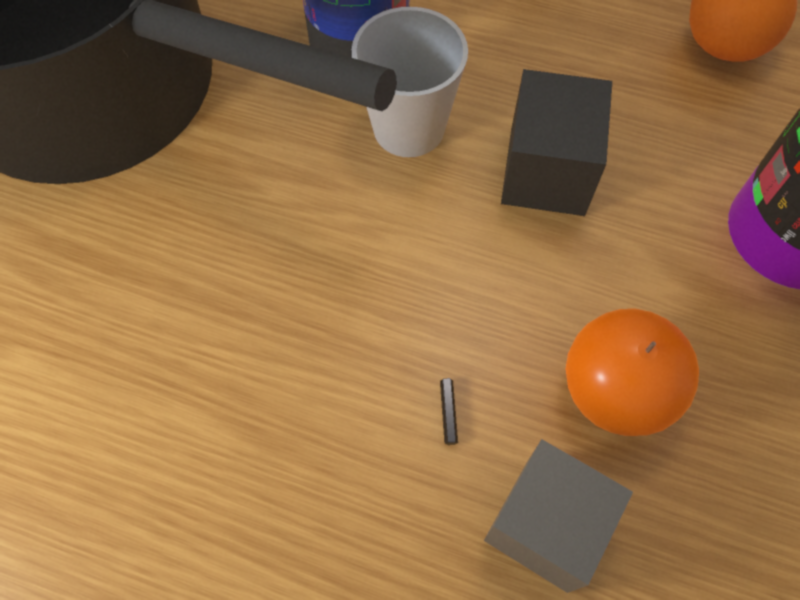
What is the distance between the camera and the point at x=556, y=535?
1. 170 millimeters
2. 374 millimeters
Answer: 2
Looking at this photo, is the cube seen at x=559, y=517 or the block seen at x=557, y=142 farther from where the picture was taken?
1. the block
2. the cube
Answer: 1
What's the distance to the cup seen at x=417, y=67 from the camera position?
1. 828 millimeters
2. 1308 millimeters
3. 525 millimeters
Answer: 3
